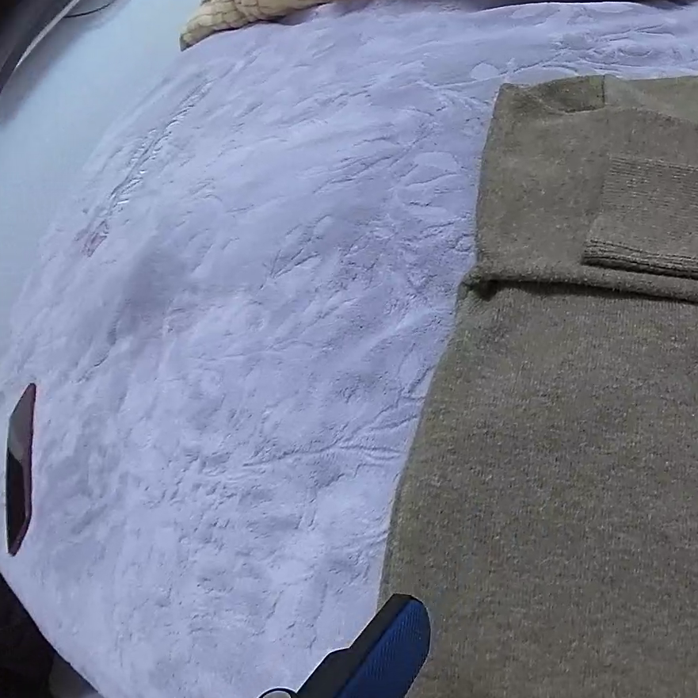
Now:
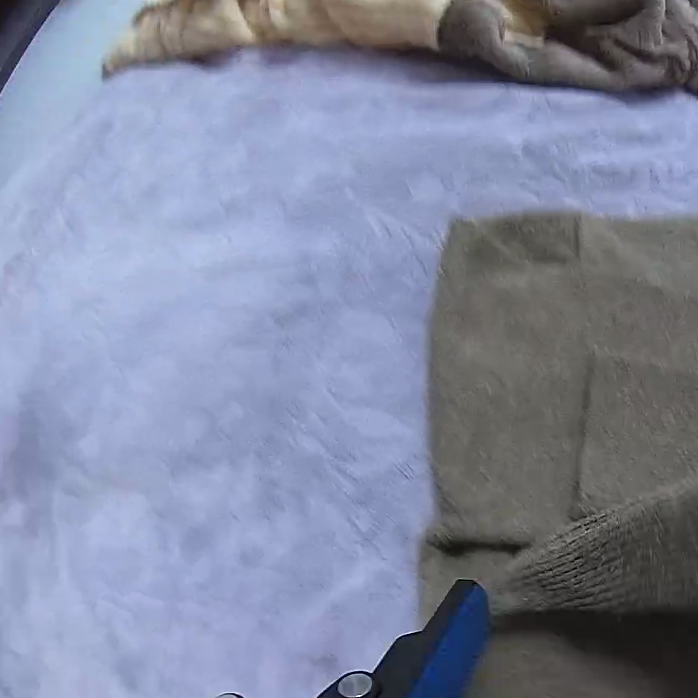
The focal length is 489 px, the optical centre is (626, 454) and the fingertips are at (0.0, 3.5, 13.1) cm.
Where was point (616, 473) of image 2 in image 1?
[622, 231]
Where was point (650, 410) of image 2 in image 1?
[654, 193]
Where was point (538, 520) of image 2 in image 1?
[554, 262]
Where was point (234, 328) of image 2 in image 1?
[330, 173]
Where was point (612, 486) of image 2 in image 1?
[616, 239]
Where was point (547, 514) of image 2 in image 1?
[562, 259]
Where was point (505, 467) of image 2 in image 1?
[531, 233]
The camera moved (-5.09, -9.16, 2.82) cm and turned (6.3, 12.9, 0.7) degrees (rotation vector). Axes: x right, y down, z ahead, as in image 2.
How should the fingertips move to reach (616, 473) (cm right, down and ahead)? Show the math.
Match in image 1: (622, 231)
Lens distortion: too large to triangulate
Depth ≈ 19.9 cm
Right of the camera = (x - centre x) * depth / focal length = (616 - 626) * 19.9 / 489 = -0.4 cm
Down from the camera = (y - centre y) * depth / focal length = (473 - 454) * 19.9 / 489 = 0.8 cm
Offset = (right, down, depth) - fingertips = (-0.4, 0.8, 19.9) - (0.0, 3.5, 13.1) = (-0.4, -2.7, 6.8) cm
Would closing now pinch that exact spot? no
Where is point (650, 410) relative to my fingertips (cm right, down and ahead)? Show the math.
Match in image 1: (654, 193)
Lens distortion: too large to triangulate
Depth ≈ 22.0 cm
Right of the camera = (x - centre x) * depth / focal length = (650 - 626) * 22.0 / 489 = 1.1 cm
Down from the camera = (y - centre y) * depth / focal length = (410 - 454) * 22.0 / 489 = -2.0 cm
Offset = (right, down, depth) - fingertips = (1.1, -2.0, 22.0) - (0.0, 3.5, 13.1) = (1.1, -5.5, 8.9) cm
Would closing now pinch that exact spot? no
